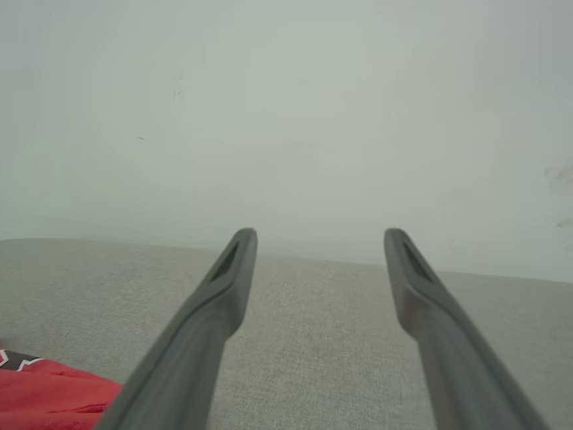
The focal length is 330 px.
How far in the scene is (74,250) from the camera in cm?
57.7

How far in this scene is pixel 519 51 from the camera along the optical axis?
1.595ft

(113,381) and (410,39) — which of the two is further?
(410,39)

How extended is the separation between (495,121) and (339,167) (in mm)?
289

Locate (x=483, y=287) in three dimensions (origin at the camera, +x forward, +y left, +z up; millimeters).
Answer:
(402, -262, -96)

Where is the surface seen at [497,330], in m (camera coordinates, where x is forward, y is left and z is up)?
(0.319, -0.226, -0.124)

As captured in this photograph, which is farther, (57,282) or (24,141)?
(24,141)

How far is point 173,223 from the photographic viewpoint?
0.785m

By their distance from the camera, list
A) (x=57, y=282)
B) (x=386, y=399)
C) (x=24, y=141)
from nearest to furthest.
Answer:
(x=386, y=399)
(x=57, y=282)
(x=24, y=141)

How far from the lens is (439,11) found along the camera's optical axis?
0.502 metres

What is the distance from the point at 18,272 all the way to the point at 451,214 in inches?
28.76

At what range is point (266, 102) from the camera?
2.069 feet

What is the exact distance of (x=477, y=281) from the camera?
0.423 meters

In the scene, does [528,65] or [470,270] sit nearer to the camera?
[528,65]

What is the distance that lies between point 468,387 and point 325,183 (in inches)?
23.79

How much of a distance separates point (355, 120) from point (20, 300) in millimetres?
571

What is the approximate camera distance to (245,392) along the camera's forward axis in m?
0.269

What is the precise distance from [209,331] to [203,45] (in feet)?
2.192

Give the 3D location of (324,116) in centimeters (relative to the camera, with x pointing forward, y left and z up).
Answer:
(60.9, -7.2, 18.7)

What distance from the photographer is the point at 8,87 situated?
2.582 ft

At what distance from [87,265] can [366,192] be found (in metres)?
0.492

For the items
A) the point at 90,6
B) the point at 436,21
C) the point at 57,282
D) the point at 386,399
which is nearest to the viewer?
the point at 386,399

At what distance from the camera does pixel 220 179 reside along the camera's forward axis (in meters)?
0.712
